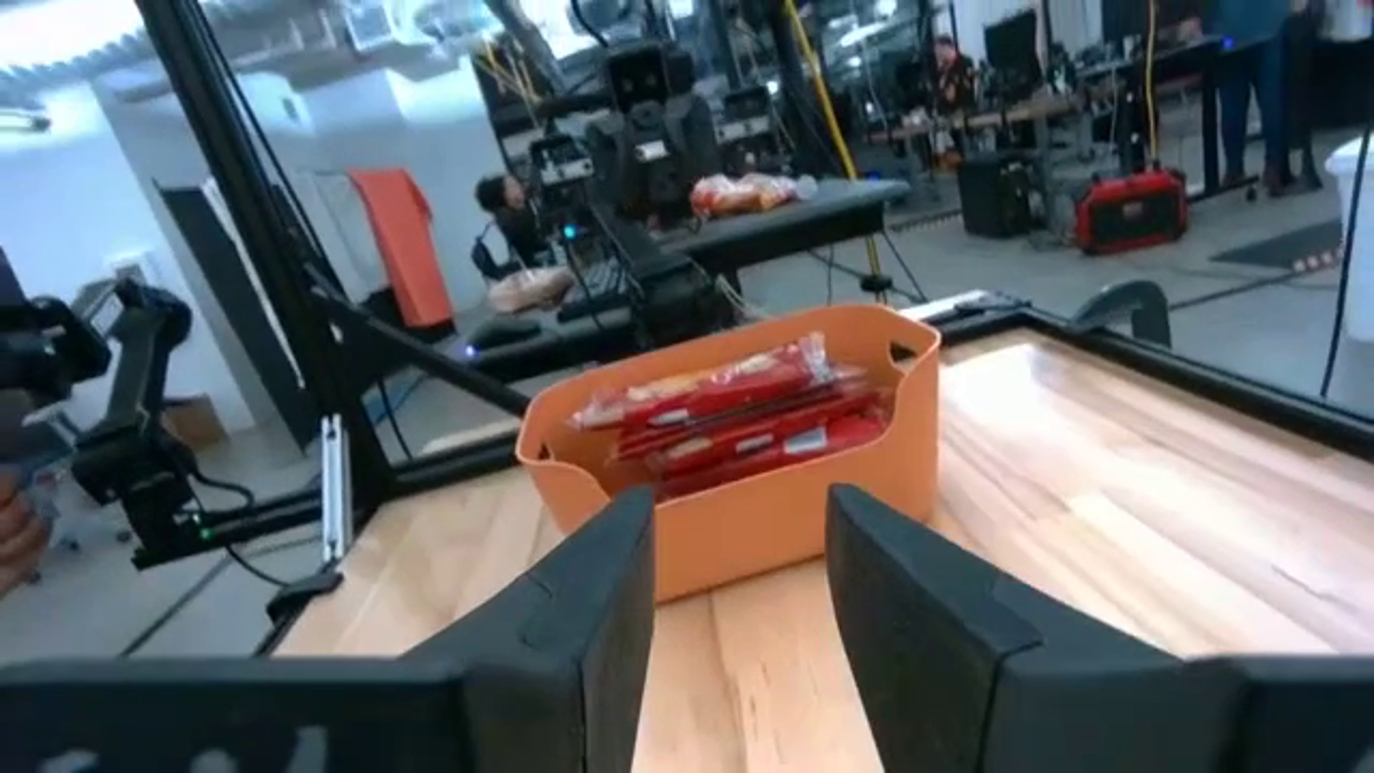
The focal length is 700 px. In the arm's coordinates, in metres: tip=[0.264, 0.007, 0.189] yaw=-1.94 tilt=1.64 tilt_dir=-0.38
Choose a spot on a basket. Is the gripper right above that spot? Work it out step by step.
Basket: at (739, 516)
Going straight down, the gripper lands: below the picture
Offset right in the picture: about -0.013 m
Offset up in the picture: about 0.280 m
Picture right, in the arm's axes = (cos(yaw), sin(yaw)) = (cos(-1.94), sin(-1.94)) = (-0.361, -0.933)
Picture up, in the arm's axes = (-sin(yaw), cos(yaw)) = (0.933, -0.361)
Move = offset right * picture right + offset up * picture up = -0.013 * (-0.361, -0.933) + 0.280 * (0.933, -0.361) = (0.266, -0.089) m
Target = tip + move = (0.264, 0.007) + (0.266, -0.089) = (0.530, -0.082) m
Distance to move = sqrt(0.266^2 + (-0.089)^2) = 0.280 m
Lined up (within 0.02 m)? 0.280 >= 0.02, so no
